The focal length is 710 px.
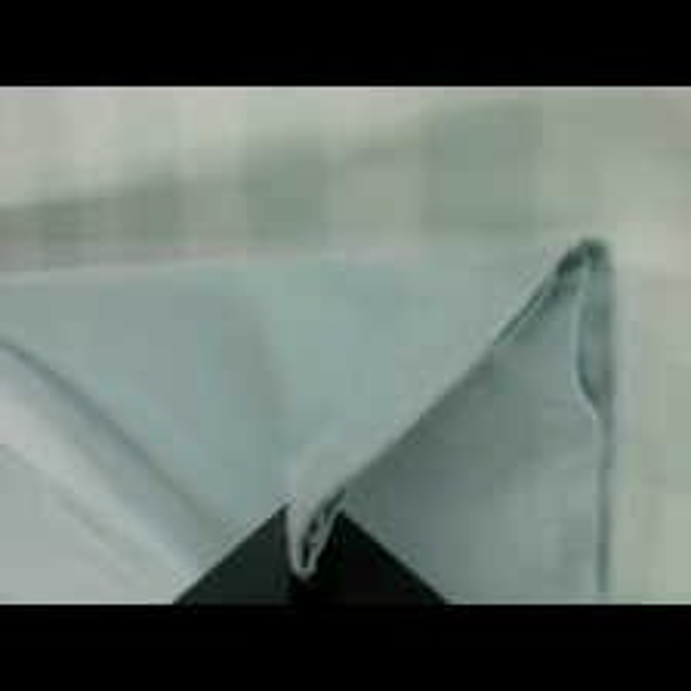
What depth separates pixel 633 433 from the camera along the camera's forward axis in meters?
0.219

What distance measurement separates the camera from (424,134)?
236mm

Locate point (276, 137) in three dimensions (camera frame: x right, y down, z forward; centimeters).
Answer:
(-0.9, -9.6, 27.4)

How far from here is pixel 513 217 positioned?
0.224m

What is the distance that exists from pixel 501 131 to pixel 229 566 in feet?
0.514

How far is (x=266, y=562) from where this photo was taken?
5.93 inches

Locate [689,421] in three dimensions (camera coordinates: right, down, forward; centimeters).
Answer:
(11.5, 1.1, 20.9)

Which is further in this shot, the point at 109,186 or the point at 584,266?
the point at 109,186

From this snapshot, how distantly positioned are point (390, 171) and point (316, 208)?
0.113ft

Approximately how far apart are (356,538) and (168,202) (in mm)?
195

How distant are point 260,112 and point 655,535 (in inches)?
8.12

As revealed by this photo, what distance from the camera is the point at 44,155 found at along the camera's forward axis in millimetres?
335

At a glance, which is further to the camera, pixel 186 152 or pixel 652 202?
pixel 186 152

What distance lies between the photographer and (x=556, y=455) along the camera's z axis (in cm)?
23.6

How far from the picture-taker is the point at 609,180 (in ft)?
0.668

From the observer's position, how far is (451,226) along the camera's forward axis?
0.239 meters

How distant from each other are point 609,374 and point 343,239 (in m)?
0.105

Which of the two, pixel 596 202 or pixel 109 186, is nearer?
pixel 596 202

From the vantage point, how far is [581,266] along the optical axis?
21.5 centimetres

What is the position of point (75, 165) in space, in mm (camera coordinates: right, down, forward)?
(-104, -101, 327)

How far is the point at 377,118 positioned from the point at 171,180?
0.336 feet
